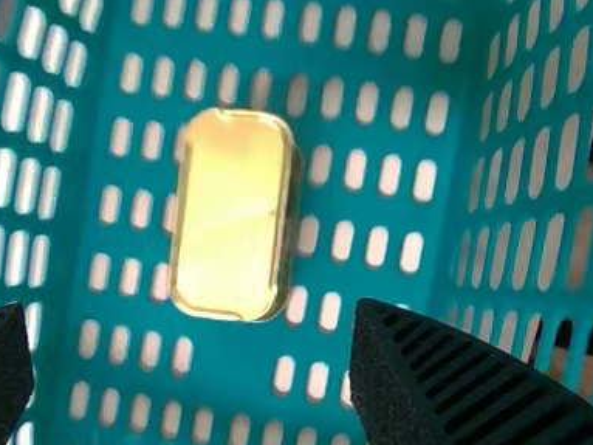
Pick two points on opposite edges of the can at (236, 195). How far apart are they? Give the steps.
Actual span ≈ 9.7 cm
Edges: (227, 320), (243, 108)
Apparent span = sqrt((243 - 227)^2 + (320 - 108)^2) = 213 px
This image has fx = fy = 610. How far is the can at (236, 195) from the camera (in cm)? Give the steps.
Distance from the camera = focal length * actual span / apparent span = 610 * 9.7 / 213 = 27.8 cm
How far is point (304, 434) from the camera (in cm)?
32.6
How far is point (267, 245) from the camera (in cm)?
27.5
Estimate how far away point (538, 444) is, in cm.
8.6
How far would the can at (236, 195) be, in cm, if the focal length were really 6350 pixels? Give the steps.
Distance from the camera = focal length * actual span / apparent span = 6350 * 9.7 / 213 = 289.2 cm
